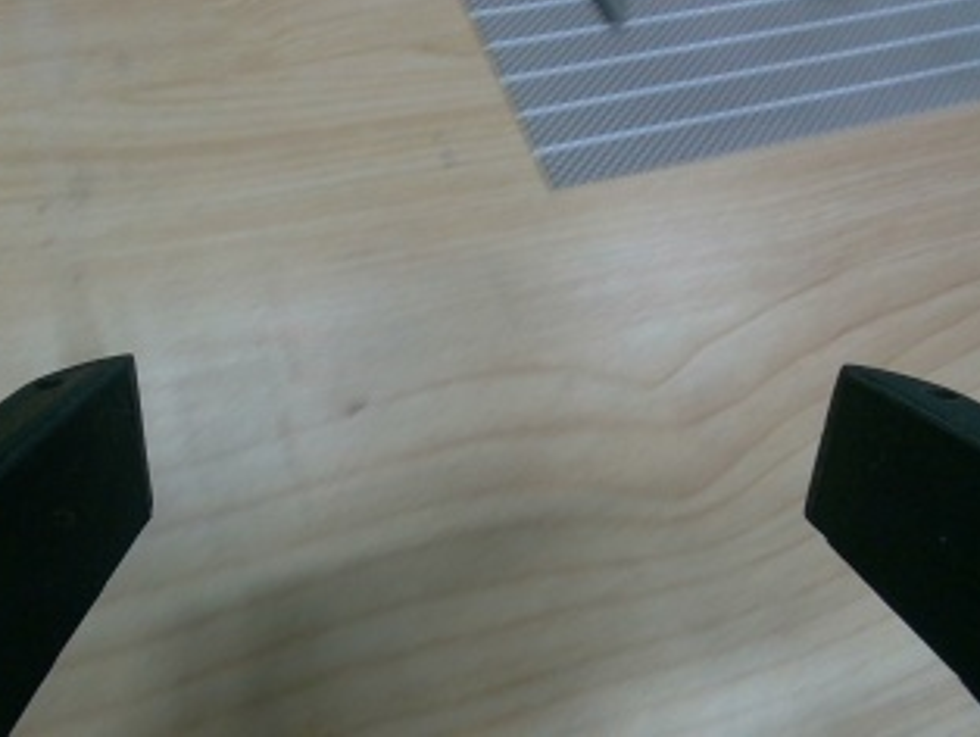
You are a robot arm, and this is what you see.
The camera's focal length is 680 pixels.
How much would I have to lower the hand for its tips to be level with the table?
32 mm.
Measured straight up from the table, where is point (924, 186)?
0 mm.
